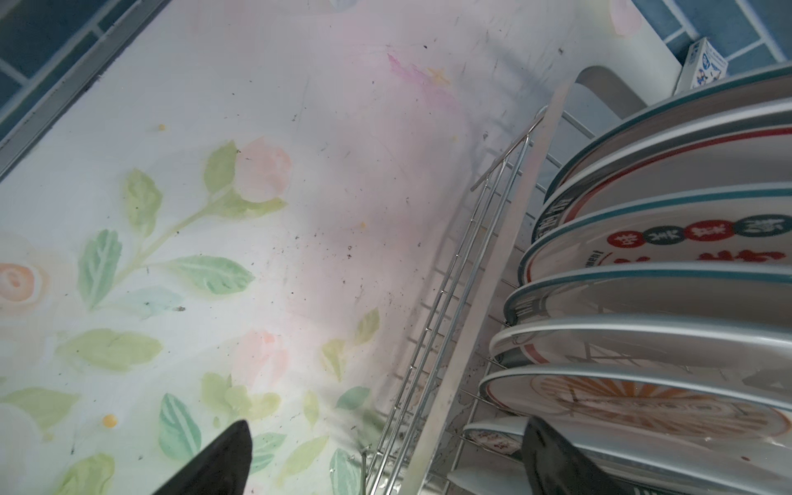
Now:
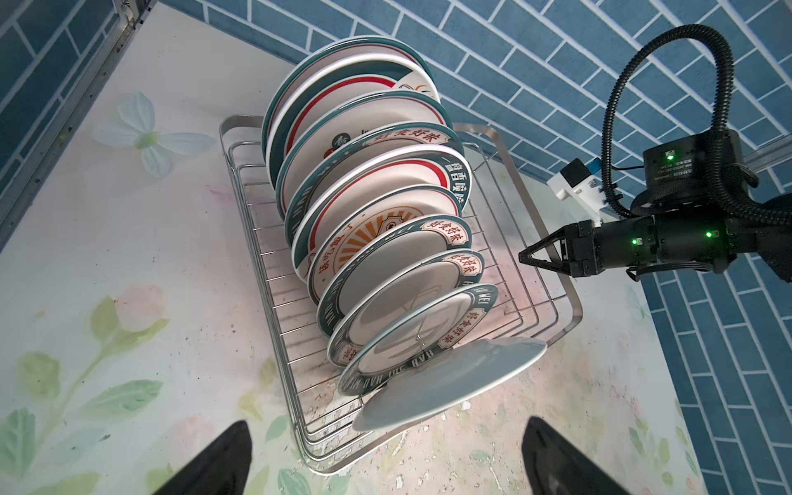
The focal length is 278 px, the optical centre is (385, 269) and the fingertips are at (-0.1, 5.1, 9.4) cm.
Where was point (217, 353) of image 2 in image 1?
[322, 273]
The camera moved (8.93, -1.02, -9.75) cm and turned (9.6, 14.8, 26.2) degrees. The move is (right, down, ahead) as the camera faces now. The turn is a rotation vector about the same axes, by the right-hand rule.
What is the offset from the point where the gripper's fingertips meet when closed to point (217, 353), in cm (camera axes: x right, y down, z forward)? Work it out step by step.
In image 1: (322, 273)
Lens distortion: small
Corrected for the turn = (322, 273) rotated by (-9.6, -14.8, -26.2) degrees = (261, 370)
Parallax in x = 261 - 217 = 44 px
Pixels from centre = 261 - 385 = -124 px
Depth = (focal length * move right - pixels from centre * move ahead) / parallax = (278 * 8.93 - (-124) * (-9.75)) / 44 = (2482.54 - 1209) / 44 = 1273.54 / 44 = 28.9 cm
Right of the camera: about -17.4 cm
Down from the camera: about 8.0 cm
From the fingertips = (right, down, depth) - fingertips = (-17.4, 8.0, 28.9) - (-0.1, 5.1, 9.4) = (-17.3, 2.9, 19.5) cm
Between the fingers? no
